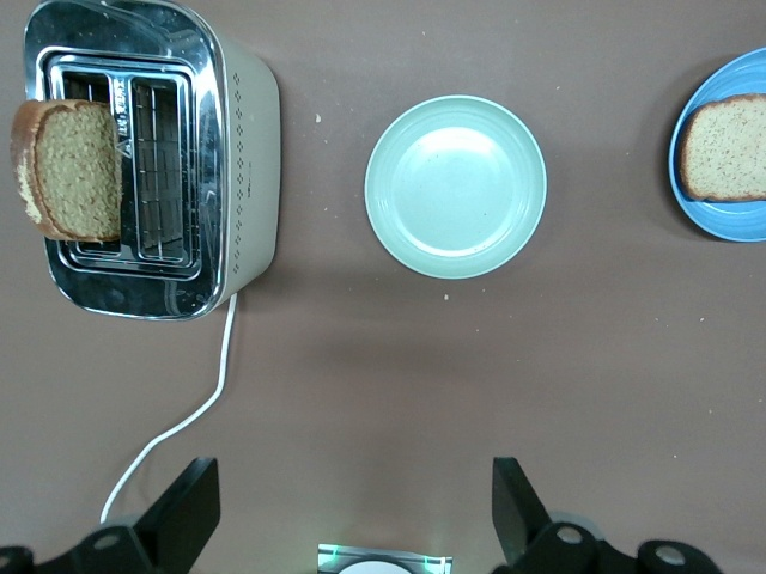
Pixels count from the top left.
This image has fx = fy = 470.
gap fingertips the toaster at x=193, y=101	30.7 centimeters
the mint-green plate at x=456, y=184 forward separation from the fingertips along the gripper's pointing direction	37.4 centimeters
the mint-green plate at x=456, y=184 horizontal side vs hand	right
